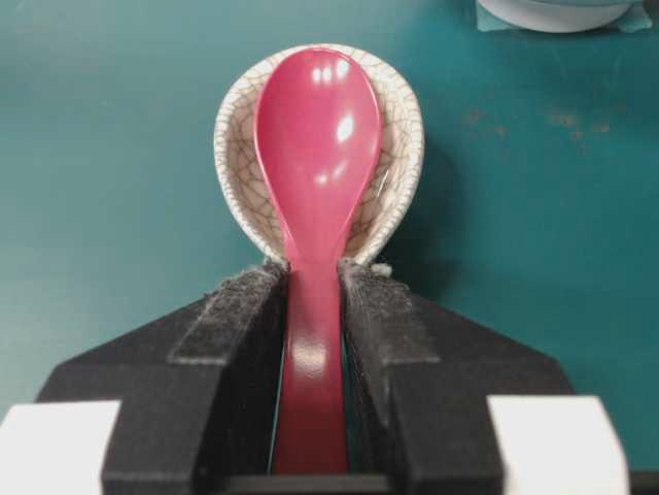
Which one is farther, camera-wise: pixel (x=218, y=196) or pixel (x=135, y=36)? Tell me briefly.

Of the pair pixel (x=218, y=196) and pixel (x=135, y=36), the one farther out is pixel (x=135, y=36).

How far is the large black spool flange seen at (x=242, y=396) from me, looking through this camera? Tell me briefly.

I can't find the large black spool flange in this picture.

